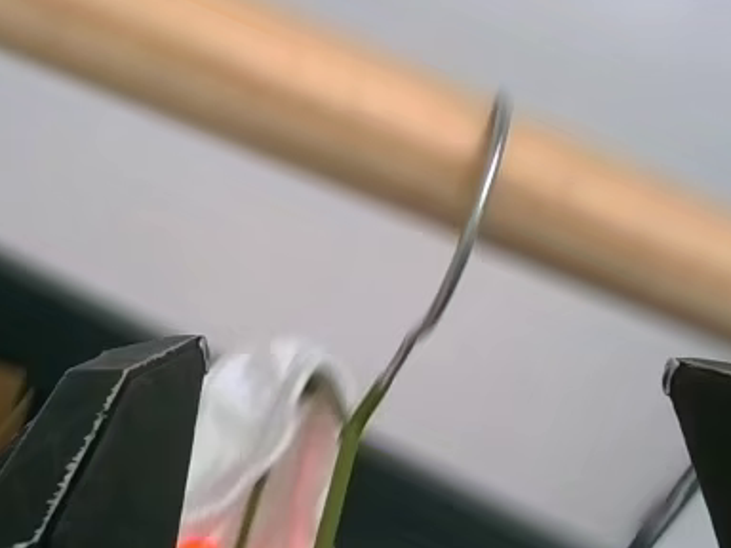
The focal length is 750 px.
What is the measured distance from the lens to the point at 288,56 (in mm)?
134

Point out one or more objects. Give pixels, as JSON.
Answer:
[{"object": "hanger", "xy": [440, 295]}]

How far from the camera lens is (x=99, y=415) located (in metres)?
0.071

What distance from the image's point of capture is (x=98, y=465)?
0.068 meters

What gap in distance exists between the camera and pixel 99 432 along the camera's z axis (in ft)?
0.227

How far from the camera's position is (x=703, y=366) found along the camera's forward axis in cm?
9.7

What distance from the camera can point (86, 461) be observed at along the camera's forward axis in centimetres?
6.6

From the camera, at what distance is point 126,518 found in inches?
2.85

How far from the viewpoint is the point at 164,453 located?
0.087 metres
